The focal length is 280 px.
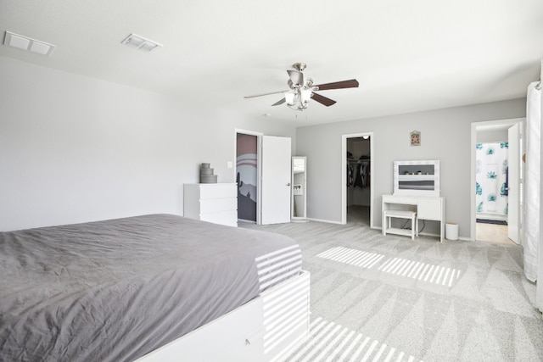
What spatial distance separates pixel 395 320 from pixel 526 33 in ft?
9.02

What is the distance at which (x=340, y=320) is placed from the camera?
2191 mm

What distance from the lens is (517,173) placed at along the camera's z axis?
480cm

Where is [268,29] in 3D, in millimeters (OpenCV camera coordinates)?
(-26, -1332, 2418)

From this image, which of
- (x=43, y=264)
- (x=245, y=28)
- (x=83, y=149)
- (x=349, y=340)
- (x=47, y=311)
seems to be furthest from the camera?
(x=83, y=149)

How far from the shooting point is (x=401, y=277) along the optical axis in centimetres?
310

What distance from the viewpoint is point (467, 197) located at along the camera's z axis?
196 inches

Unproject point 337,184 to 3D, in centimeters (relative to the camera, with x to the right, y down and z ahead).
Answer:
(156, 8, 655)

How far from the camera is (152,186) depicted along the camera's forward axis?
14.1ft

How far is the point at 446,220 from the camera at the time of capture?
517 centimetres

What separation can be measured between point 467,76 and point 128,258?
426 centimetres

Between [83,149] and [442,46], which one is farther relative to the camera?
[83,149]

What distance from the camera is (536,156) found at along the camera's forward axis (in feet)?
10.0

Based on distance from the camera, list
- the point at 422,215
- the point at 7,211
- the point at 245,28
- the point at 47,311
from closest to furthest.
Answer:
1. the point at 47,311
2. the point at 245,28
3. the point at 7,211
4. the point at 422,215

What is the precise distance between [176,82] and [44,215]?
2.33m

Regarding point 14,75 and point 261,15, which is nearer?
point 261,15

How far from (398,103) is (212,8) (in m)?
3.81

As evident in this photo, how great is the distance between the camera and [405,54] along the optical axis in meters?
2.91

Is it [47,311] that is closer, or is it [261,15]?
[47,311]

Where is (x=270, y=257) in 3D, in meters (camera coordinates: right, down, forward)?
(-0.01, 0.50, 1.79)

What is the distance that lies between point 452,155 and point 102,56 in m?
5.67

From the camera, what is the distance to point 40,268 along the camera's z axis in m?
1.33

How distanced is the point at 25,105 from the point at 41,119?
19 cm
